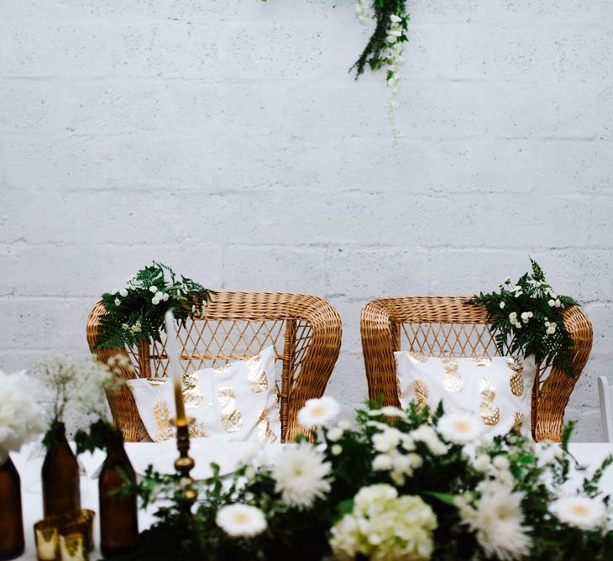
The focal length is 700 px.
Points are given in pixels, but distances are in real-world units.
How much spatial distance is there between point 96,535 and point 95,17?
167 cm

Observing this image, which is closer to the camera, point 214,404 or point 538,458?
point 538,458

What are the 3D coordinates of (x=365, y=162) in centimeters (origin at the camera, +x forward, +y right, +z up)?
(218, 19, 37)

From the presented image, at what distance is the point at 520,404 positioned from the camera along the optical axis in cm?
173

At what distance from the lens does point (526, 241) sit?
87.4 inches

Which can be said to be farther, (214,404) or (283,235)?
(283,235)

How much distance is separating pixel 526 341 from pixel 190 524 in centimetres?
118

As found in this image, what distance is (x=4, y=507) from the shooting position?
951 millimetres

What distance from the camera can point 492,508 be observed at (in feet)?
2.37

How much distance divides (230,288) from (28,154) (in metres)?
0.75

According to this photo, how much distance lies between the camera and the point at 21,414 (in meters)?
0.93

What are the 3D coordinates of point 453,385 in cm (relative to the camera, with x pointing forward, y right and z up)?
(172, 36, -26)

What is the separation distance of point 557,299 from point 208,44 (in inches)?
50.0

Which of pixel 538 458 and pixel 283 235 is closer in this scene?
pixel 538 458

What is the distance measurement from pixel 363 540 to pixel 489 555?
0.14 metres

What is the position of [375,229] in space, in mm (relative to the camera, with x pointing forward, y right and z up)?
(2207, 219, 161)

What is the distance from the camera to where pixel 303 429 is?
67.1 inches

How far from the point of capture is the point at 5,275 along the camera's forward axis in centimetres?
222

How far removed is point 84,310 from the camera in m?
2.23

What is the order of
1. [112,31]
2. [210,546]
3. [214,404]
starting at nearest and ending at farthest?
[210,546] < [214,404] < [112,31]

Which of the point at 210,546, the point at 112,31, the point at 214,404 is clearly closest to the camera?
the point at 210,546

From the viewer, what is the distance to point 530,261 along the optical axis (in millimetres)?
2234

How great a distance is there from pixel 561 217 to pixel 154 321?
4.28 feet
